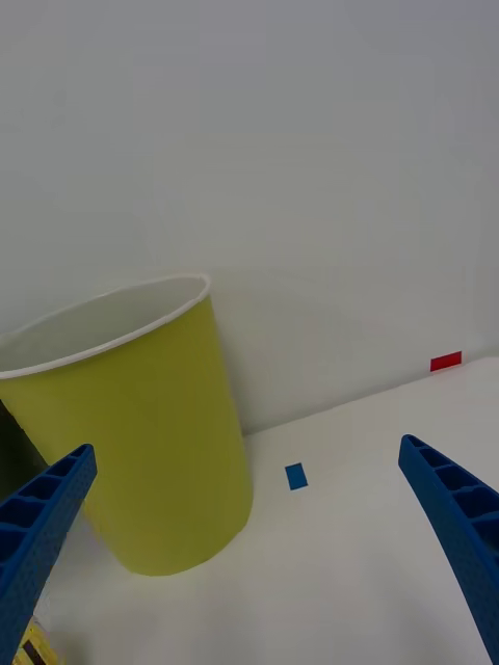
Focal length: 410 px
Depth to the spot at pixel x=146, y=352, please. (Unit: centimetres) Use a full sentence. The camera's distance to the spot at pixel x=146, y=352 comes out to 27.5 cm.
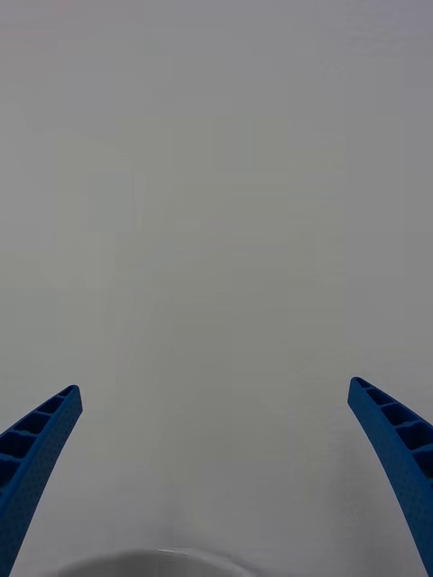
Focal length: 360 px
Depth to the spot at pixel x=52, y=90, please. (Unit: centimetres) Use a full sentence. The camera's distance to the spot at pixel x=52, y=90 comes out to 30.0 cm.
